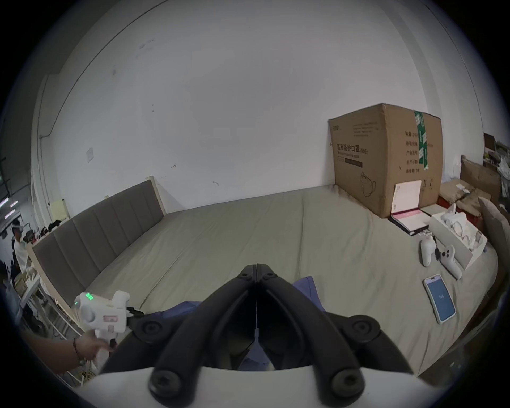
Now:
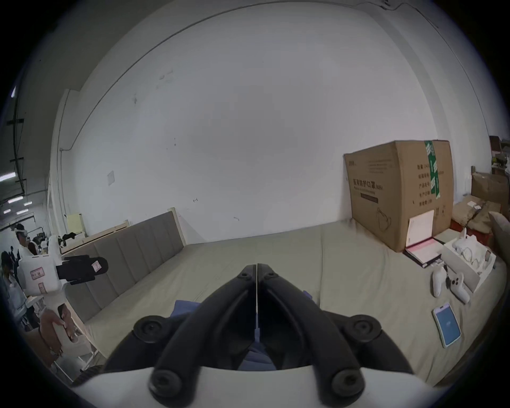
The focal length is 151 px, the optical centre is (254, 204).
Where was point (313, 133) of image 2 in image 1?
[296, 96]
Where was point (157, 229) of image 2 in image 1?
[136, 198]
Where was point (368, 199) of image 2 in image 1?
[352, 163]
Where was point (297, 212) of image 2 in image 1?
[278, 176]
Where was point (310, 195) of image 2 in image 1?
[292, 158]
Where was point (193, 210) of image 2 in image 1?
[172, 177]
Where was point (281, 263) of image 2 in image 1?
[260, 224]
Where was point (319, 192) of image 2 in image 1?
[301, 156]
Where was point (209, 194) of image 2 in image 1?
[188, 159]
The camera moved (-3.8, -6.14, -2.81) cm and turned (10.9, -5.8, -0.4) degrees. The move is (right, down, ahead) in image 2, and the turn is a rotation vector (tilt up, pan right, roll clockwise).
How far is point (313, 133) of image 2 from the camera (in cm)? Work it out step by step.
Match in image 1: (296, 96)
Lens distortion: too large to triangulate
Depth ≈ 99.8 cm
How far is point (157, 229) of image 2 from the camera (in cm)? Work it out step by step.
Match in image 1: (136, 198)
Lens distortion: too large to triangulate
Depth ≈ 102.8 cm
